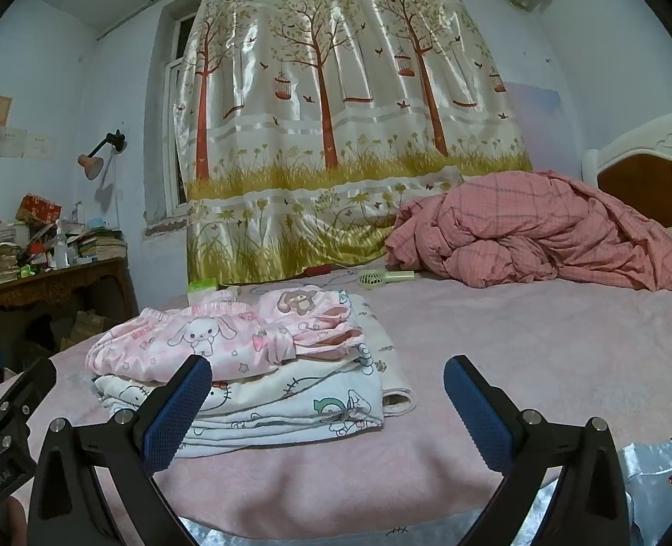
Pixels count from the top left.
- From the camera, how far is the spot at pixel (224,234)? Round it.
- 0.93 metres
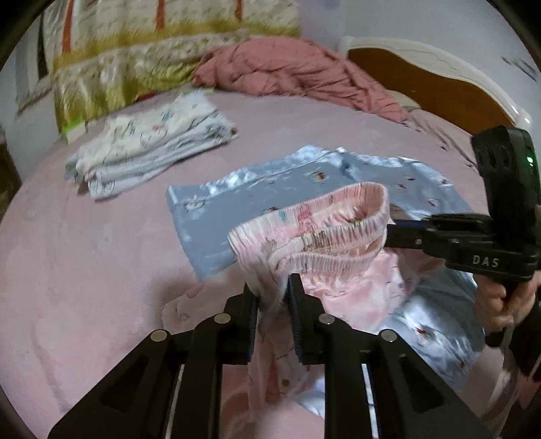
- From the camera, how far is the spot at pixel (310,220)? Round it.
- 0.13 metres
